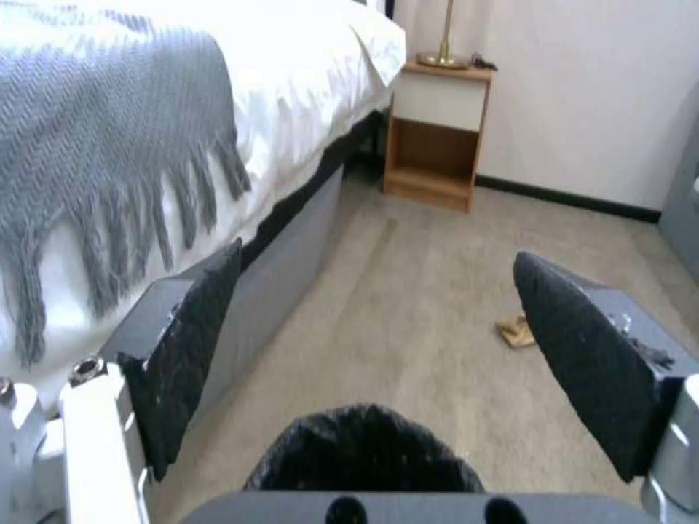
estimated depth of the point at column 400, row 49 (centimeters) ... 125.0
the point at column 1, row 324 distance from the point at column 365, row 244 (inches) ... 42.8
